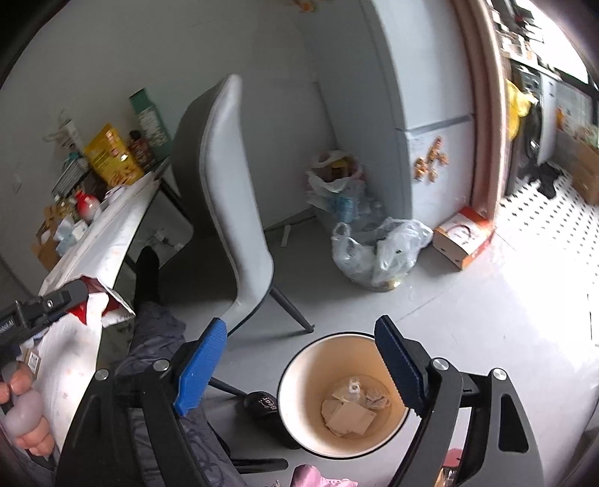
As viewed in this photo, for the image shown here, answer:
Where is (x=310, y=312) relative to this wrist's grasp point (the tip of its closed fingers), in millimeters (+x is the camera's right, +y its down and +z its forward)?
(43, 197, 815)

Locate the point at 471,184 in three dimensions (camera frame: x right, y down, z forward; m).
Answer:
(0.815, -0.342, 0.832)

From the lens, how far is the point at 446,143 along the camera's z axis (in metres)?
0.65

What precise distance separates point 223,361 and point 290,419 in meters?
0.64

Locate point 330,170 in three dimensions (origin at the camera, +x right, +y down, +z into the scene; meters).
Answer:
(0.139, -0.394, 0.997)

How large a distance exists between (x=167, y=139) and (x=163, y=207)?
1.268 ft

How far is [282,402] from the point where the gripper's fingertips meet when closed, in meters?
0.33

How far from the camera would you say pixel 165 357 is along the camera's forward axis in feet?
1.05

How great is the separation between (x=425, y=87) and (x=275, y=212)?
0.98 m

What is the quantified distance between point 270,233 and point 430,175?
951 millimetres

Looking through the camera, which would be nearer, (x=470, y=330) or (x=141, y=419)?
(x=141, y=419)

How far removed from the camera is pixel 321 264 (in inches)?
43.44

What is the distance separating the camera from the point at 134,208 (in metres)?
0.40

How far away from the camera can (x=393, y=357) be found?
3.37 inches

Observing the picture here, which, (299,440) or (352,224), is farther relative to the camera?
(352,224)

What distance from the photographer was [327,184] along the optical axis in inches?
34.38

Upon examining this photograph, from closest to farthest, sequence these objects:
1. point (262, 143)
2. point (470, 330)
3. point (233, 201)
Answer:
point (233, 201)
point (470, 330)
point (262, 143)

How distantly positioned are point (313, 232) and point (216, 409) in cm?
100.9

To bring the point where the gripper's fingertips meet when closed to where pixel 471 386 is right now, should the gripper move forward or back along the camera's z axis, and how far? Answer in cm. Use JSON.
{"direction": "back", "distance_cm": 7.1}

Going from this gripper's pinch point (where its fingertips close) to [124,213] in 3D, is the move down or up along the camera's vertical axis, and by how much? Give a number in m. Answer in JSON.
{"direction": "up", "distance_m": 0.133}

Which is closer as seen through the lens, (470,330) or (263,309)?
(470,330)

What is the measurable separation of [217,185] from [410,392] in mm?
391

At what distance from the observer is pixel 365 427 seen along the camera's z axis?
0.44m

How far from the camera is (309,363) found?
1.432 feet

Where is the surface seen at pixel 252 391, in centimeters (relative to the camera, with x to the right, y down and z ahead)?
(-18.5, 52.1, 77.0)

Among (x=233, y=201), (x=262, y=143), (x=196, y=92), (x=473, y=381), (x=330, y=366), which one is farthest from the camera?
(x=262, y=143)

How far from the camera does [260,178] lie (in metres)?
1.11
